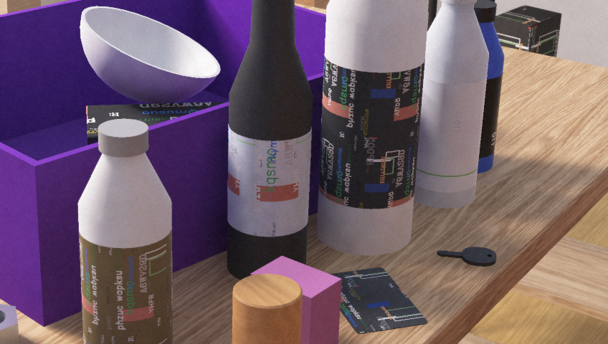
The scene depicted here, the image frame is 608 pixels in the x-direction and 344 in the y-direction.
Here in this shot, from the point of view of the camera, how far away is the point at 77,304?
2.808 feet

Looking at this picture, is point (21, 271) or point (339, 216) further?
point (339, 216)

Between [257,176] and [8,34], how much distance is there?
1.144 ft

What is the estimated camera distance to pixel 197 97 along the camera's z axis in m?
1.25

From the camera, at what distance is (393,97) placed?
904 mm

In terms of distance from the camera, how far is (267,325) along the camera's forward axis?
2.305 feet

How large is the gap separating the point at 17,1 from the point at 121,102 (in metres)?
1.08

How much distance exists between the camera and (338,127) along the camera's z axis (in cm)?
92.2

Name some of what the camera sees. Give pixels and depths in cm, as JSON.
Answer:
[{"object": "bottle", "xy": [125, 243], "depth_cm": 73.7}, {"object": "key", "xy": [473, 256], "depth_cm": 95.2}]

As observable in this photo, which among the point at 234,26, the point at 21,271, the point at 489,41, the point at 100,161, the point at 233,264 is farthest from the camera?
the point at 234,26

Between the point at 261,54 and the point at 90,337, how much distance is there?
8.89 inches

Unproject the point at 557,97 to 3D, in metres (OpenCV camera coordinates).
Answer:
(0.269, -0.080, 1.303)

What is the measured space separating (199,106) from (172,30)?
0.333ft

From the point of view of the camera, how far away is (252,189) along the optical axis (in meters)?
0.88

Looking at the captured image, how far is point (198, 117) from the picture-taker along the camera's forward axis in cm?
88.6

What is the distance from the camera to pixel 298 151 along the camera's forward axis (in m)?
0.87

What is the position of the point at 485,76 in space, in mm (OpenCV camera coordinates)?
(149, -79, 1009)

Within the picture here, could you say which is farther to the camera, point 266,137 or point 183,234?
point 183,234
